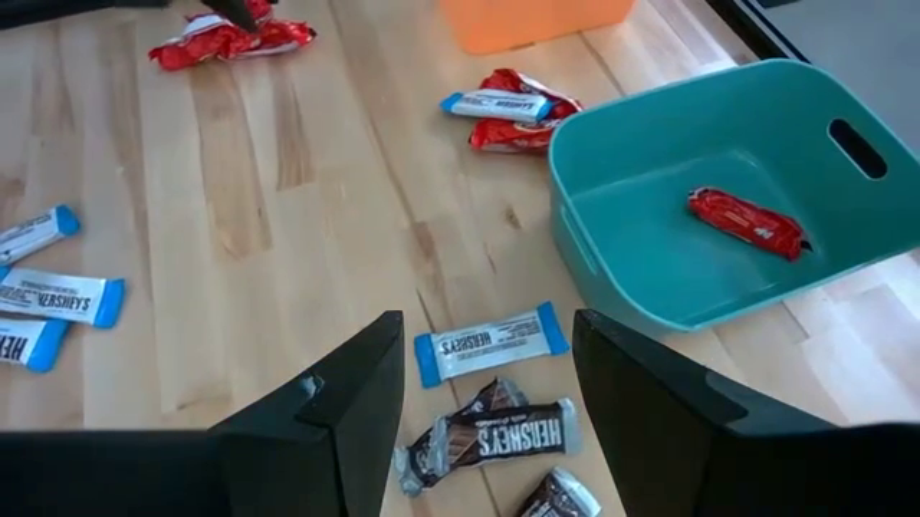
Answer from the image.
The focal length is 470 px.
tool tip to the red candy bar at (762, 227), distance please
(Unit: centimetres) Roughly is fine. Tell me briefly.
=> approx 29cm
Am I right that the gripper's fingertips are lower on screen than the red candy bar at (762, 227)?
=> Yes.
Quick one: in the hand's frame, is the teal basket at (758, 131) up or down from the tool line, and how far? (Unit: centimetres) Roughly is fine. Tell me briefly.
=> Target offset 2cm up.
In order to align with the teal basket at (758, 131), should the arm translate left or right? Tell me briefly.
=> Right, judging by the image.
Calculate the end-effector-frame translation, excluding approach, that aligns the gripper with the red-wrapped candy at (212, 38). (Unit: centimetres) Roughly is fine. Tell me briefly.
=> I'd say 22cm to the left and 9cm up.
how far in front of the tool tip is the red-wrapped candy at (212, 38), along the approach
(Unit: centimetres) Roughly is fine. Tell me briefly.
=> The red-wrapped candy at (212, 38): 34cm.
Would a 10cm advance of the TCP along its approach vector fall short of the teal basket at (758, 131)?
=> Yes
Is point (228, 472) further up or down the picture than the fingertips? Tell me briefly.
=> In the picture, point (228, 472) appears further down.
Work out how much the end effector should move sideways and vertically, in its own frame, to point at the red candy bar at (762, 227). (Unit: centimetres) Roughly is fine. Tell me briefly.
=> Shift 20cm to the right and 4cm down.
